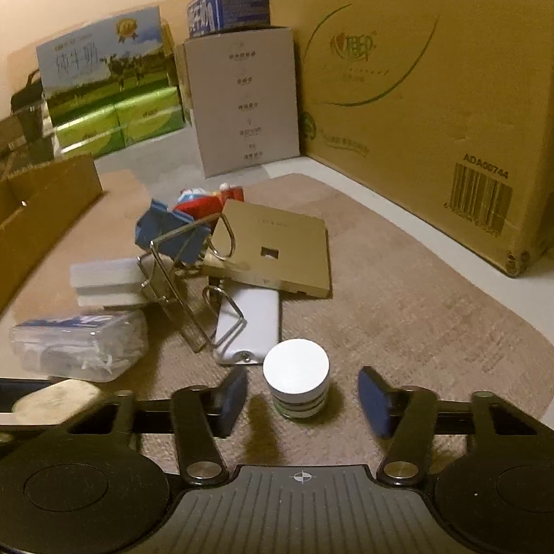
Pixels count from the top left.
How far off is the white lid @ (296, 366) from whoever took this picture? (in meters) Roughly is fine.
about 0.15 m
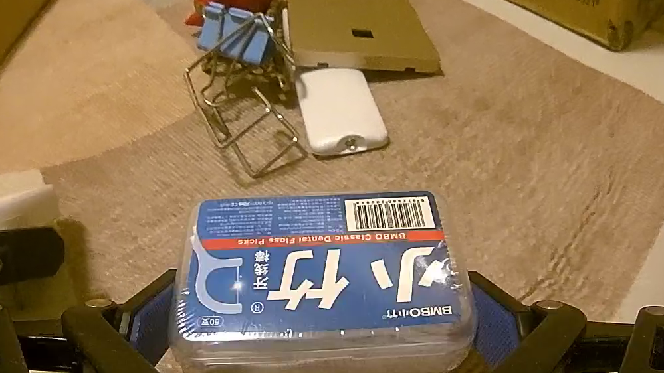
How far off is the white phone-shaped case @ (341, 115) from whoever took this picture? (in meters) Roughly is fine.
about 0.25 m
